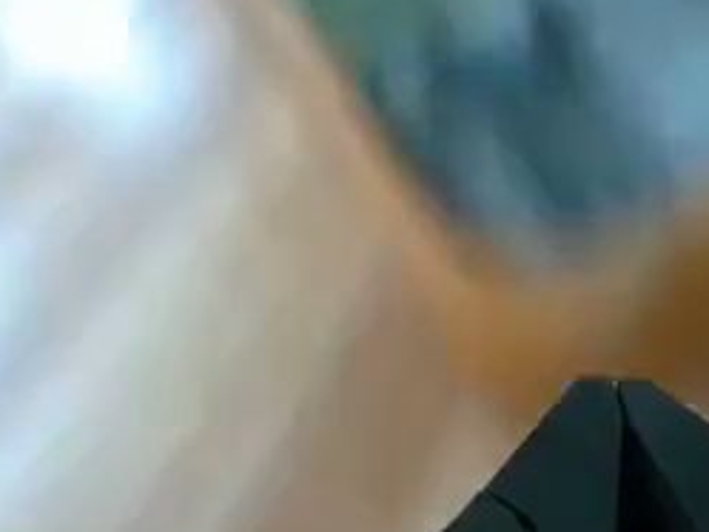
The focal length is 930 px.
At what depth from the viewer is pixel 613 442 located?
0.082 meters

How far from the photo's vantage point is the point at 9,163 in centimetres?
26.2

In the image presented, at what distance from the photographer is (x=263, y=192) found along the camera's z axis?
23.9 cm

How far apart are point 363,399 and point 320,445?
0.013 m

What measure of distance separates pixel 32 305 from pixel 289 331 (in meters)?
0.061

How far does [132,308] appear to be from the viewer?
0.223 meters

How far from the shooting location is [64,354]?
0.219m

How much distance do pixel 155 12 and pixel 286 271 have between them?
0.377ft

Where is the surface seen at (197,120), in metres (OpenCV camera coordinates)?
(-0.040, -0.039, 0.260)

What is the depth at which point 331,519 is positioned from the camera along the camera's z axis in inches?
7.12

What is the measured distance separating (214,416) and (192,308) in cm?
3.0

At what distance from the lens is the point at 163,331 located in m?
0.217

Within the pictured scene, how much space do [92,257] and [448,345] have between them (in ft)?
0.298

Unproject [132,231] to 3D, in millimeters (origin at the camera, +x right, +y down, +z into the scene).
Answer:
(-52, -8, 238)

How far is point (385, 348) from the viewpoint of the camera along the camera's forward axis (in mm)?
203

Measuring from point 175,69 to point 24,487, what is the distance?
12.7 cm

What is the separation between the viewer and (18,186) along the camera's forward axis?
256 mm

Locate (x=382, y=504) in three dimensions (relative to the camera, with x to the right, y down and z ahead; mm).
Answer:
(6, 46, 180)

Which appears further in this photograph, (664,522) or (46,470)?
(46,470)
